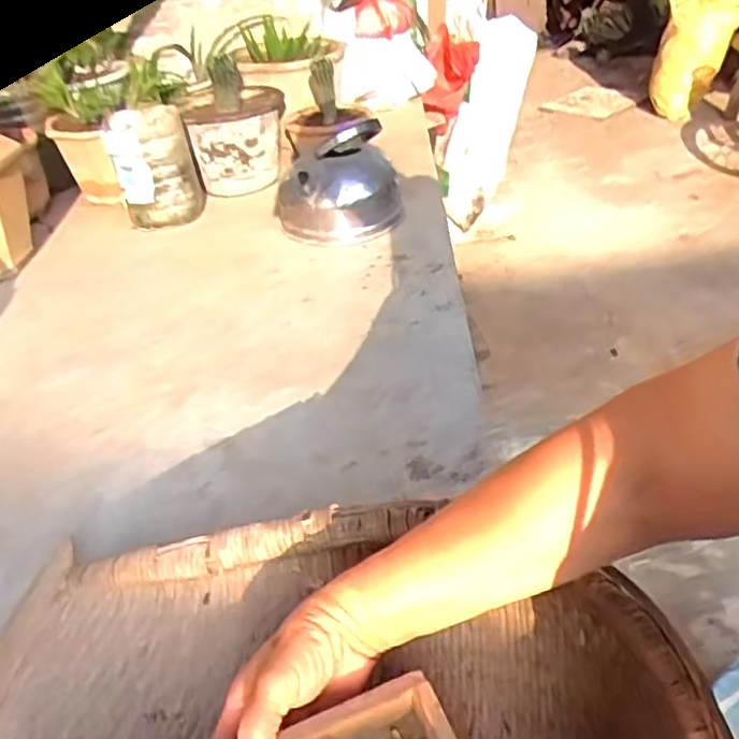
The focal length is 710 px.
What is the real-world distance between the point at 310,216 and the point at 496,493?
2.842ft

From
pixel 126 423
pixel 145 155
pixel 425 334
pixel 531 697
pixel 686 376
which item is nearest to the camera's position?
pixel 686 376

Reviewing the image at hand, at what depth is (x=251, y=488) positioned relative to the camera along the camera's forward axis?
2.471 feet

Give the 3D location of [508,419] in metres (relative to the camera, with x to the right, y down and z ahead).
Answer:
(0.361, 0.130, 1.847)

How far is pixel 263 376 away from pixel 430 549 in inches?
21.29

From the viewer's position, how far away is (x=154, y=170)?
1.218 m

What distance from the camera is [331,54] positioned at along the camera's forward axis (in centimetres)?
144.8

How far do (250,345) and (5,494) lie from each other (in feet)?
1.168

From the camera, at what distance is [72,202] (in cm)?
140.9

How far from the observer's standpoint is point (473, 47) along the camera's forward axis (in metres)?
2.304

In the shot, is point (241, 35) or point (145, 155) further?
point (241, 35)

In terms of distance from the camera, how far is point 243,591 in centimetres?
56.5

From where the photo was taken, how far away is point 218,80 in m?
1.302

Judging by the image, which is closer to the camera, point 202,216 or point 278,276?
point 278,276

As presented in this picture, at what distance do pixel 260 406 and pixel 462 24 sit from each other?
6.293 feet

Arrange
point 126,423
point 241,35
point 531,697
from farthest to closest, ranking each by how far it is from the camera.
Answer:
point 241,35 > point 126,423 > point 531,697

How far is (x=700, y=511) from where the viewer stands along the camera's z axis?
0.351 meters

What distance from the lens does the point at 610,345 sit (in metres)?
2.119

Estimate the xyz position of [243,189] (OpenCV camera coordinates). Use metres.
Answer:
(-0.246, -0.350, 1.385)

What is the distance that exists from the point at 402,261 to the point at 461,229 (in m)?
1.457

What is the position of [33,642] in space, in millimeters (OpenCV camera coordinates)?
(-279, 227, 591)

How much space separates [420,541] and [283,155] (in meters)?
1.149

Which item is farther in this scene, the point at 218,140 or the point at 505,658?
the point at 218,140
